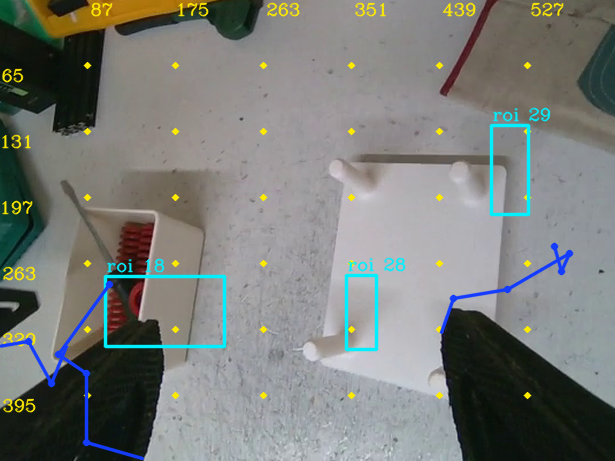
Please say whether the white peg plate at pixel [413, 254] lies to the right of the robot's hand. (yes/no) yes
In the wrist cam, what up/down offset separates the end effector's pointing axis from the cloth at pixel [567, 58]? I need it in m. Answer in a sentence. For the arm to point straight at the cloth at pixel [567, 58], its up/down shift in the gripper's own frame is 0.012 meters up.
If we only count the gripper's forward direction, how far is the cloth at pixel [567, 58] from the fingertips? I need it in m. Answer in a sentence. Along the tool axis, the cloth at pixel [567, 58] sits beyond the tool tip by 0.245 meters.
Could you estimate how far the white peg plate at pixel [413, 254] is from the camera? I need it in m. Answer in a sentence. Along the camera's viewing axis, the white peg plate at pixel [413, 254] is 0.326 meters out.
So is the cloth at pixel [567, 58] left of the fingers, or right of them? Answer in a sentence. To line up with the cloth at pixel [567, 58], the gripper must shift right.
